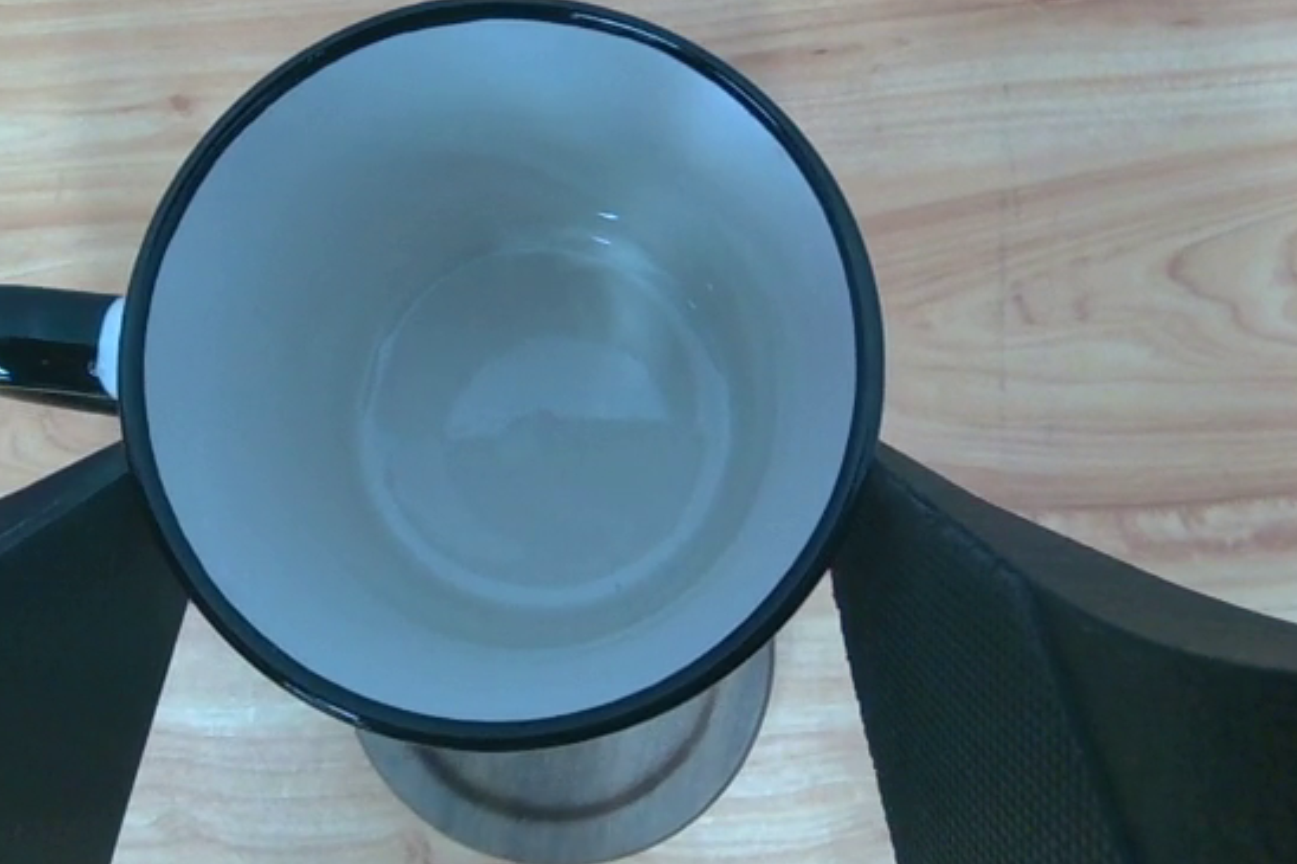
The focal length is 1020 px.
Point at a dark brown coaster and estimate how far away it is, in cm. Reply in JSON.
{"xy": [569, 801], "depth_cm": 21.2}
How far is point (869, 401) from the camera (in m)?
0.10
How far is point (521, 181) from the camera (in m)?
0.13
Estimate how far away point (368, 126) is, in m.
0.12
